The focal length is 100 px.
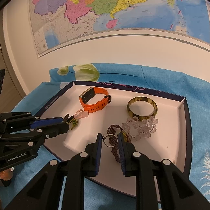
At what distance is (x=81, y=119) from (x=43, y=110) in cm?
10.6

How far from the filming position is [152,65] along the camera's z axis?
9.49 inches

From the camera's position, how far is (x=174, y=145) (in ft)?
0.385

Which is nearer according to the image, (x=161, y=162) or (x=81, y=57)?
(x=161, y=162)

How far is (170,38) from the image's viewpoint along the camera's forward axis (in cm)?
16.5

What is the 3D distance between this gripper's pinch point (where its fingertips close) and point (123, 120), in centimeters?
5.9

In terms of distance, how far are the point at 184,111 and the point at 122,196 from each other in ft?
0.576

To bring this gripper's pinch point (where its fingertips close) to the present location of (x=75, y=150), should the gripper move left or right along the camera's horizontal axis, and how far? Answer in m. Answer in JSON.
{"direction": "left", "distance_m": 0.057}

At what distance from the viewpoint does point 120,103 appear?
8.30 inches

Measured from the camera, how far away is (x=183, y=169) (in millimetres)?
75

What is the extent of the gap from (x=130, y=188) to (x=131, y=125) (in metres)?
0.101

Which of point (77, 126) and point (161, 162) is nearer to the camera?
point (161, 162)

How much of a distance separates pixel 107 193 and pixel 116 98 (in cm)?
18.7

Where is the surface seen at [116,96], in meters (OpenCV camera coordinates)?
(0.026, -0.020, 0.229)

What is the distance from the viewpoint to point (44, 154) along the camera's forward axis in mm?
145

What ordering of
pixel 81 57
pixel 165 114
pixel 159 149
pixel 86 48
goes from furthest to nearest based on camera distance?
pixel 81 57, pixel 86 48, pixel 165 114, pixel 159 149

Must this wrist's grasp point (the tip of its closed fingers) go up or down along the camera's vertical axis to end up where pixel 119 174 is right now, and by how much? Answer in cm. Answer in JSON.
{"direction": "down", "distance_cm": 4.6}

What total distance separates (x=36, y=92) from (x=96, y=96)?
1.000 feet

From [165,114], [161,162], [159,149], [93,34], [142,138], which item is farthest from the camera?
[93,34]

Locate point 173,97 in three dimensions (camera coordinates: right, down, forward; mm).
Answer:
(137, -18, 166)

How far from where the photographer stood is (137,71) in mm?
255

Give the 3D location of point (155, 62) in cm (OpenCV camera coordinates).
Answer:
(13.8, -12.1, 22.9)

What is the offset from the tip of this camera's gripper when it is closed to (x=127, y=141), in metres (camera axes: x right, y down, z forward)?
(0.026, 0.008, 0.009)

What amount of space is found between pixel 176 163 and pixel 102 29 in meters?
0.359

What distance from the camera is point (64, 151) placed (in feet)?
0.480

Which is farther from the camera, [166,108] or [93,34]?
[93,34]

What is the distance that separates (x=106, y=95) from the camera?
23.1 cm
